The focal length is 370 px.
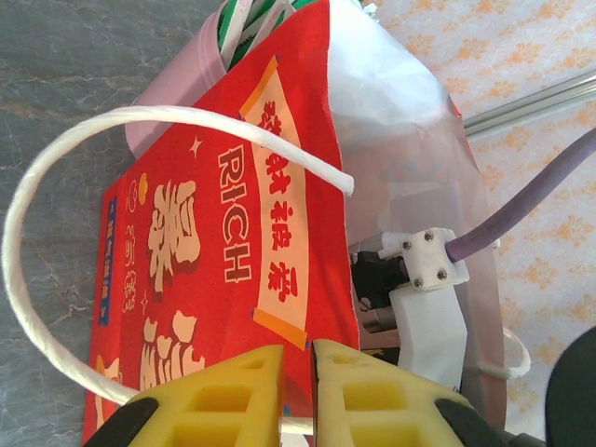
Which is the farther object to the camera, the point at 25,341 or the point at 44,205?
the point at 44,205

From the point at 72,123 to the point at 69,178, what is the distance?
1.96 inches

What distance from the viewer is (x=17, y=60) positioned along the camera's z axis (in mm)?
293

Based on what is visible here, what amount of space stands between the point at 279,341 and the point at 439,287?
67 millimetres

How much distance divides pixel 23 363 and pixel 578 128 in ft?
2.92

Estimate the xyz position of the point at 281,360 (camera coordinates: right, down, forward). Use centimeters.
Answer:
(-0.3, 3.2, 8.6)

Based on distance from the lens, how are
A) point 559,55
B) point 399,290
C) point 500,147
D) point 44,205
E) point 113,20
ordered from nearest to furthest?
1. point 399,290
2. point 44,205
3. point 113,20
4. point 559,55
5. point 500,147

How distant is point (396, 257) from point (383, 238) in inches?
0.41

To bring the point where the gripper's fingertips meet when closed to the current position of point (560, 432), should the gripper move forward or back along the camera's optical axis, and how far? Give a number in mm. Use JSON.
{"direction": "back", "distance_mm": 30}

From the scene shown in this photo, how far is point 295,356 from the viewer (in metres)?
0.12

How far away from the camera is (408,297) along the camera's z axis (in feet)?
0.47

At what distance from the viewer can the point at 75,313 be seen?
11.34 inches

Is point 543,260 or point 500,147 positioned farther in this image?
point 500,147

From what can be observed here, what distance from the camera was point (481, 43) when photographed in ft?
2.05

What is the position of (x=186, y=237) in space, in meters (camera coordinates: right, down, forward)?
(-0.054, 0.007, 0.184)

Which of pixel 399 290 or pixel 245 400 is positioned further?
pixel 399 290

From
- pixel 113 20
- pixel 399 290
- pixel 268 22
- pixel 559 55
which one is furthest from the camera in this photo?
pixel 559 55

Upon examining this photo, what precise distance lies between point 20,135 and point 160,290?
19.6 cm

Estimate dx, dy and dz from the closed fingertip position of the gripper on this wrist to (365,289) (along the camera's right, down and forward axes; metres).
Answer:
(0.030, -0.007, 0.063)

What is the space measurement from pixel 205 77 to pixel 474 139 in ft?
2.47

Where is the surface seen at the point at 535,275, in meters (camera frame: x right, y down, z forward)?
(0.452, 0.095, 0.679)

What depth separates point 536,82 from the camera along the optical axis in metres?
0.70

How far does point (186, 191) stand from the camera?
0.628ft

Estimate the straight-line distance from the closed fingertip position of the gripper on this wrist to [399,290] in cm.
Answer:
6.8

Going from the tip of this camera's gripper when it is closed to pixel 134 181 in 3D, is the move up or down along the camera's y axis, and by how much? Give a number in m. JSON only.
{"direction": "up", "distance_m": 0.065}

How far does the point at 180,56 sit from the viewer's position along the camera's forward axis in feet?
0.90

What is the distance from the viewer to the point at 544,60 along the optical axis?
0.65 m
